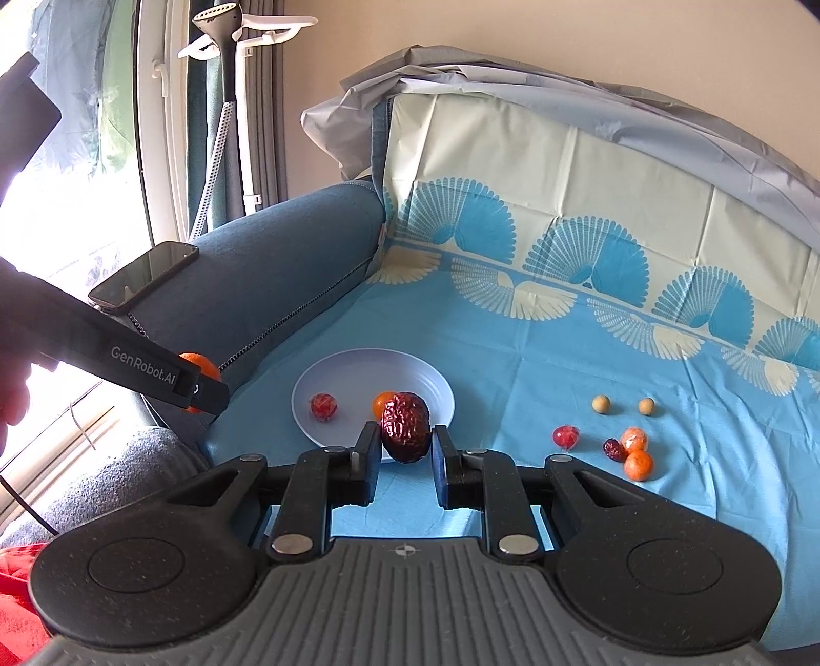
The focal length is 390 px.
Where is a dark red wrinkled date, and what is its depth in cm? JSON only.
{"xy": [405, 419], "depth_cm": 13.7}
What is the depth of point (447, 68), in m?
0.685
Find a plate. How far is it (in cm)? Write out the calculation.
Pixel: (354, 375)
Endpoints: (292, 410), (444, 377)
Size in the image = sqrt((444 - 292)^2 + (410 - 377)^2) = 156 px
Physical size: about 19.8 cm
Distance = focal length * physical size / size in the image = 390 * 19.8 / 156 = 49.5 cm
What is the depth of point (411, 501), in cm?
37.4
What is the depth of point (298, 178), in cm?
113.4
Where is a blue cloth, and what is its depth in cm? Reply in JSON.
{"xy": [701, 452], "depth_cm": 41.6}
